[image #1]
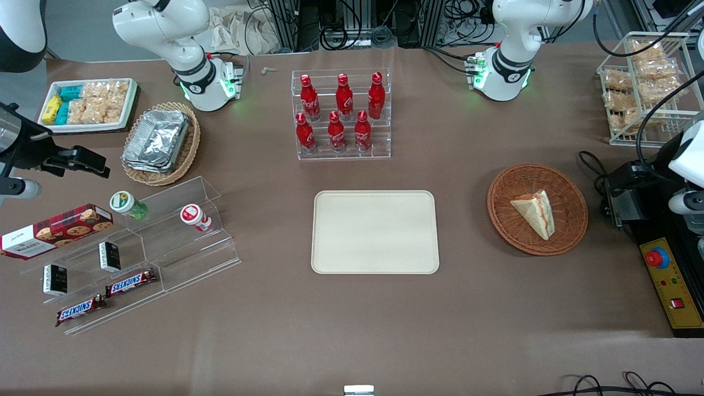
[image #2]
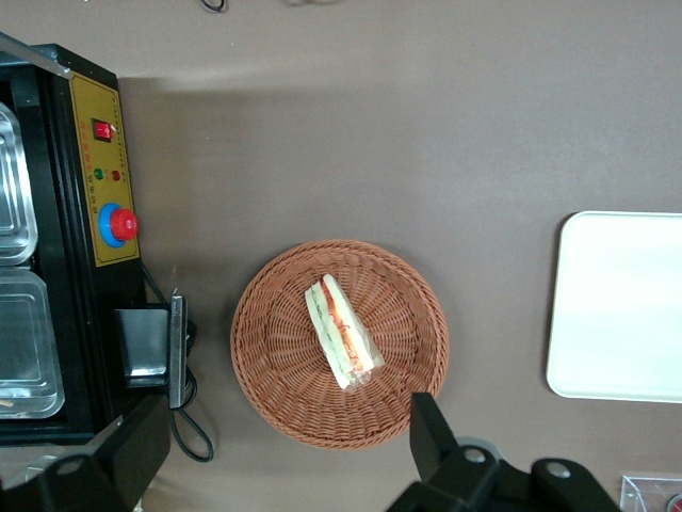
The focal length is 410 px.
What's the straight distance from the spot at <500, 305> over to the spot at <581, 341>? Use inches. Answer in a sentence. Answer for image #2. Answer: That's roughly 5.0 inches.
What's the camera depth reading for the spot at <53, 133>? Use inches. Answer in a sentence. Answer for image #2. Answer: I'd say 17.5 inches.
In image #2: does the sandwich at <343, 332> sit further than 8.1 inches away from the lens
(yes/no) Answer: yes
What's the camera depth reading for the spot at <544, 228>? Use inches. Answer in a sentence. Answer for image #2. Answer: It's roughly 22.4 inches from the lens.
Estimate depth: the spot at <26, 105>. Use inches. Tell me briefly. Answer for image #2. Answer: Around 17.1 inches.
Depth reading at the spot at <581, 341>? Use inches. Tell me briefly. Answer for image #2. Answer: Estimated at 23.0 inches.
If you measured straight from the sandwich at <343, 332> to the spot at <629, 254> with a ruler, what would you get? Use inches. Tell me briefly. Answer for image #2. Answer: Just about 16.1 inches.
